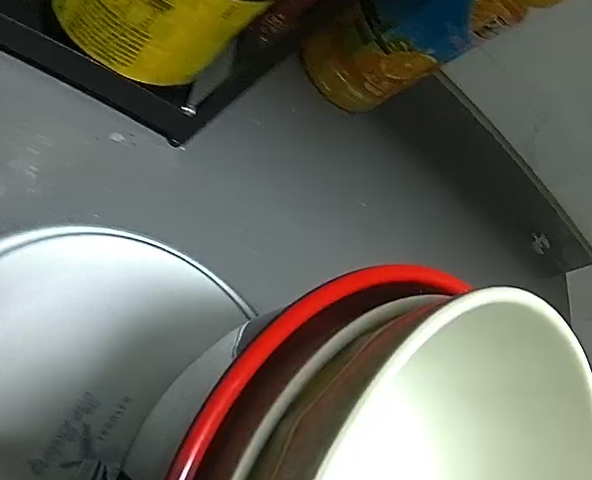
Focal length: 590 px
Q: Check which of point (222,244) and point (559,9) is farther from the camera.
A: Point (559,9).
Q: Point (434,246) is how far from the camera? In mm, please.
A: Around 496 millimeters.
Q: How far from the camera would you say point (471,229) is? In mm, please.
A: Around 560 millimeters.
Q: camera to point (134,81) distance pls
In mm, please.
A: Around 292 millimeters.
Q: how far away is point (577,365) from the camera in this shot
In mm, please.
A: Around 174 millimeters.
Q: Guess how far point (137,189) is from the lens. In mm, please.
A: Around 302 millimeters.
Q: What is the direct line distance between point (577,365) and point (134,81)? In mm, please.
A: Around 240 millimeters.
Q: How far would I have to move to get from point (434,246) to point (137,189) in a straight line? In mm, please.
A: Around 279 millimeters.
